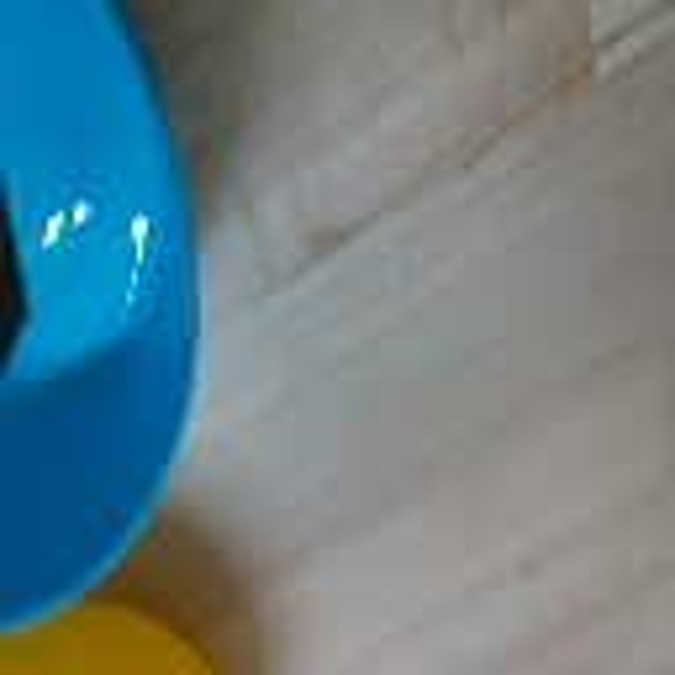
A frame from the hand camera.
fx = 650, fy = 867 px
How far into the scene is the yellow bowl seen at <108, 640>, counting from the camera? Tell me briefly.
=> Approximately 19.6cm.
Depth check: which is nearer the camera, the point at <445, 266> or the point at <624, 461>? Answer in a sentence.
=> The point at <445, 266> is closer.
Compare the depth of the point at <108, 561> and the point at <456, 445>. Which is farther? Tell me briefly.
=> The point at <456, 445>, I'd say.
